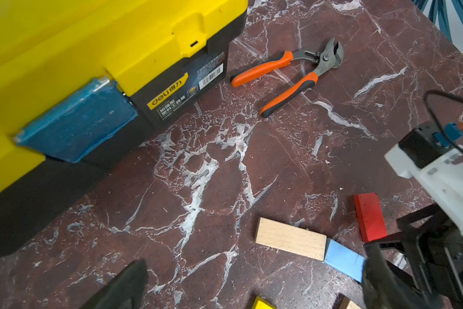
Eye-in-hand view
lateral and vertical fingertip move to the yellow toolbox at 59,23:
left 0.119 m, up 0.088 m
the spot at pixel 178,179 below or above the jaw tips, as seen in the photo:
above
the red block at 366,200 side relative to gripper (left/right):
right
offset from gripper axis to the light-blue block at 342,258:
right 0.115 m, down 0.163 m
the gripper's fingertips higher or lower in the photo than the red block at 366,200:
lower
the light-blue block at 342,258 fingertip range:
0.237 m
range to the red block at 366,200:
0.309 m
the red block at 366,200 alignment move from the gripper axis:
right 0.158 m, down 0.119 m
